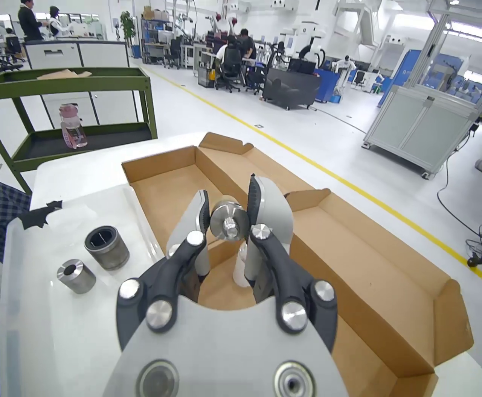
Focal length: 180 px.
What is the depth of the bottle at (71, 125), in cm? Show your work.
Actual size ≈ 9.0 cm
Edges: (62, 128), (80, 123)
Apparent size = √((80 − 62)² + (128 − 123)²) = 19 px
Depth = focal length × actual size / apparent size = 180 × 9.0 / 19 = 85.3 cm
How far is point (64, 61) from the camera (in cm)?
122.4
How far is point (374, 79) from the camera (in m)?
4.574
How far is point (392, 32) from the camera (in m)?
3.920
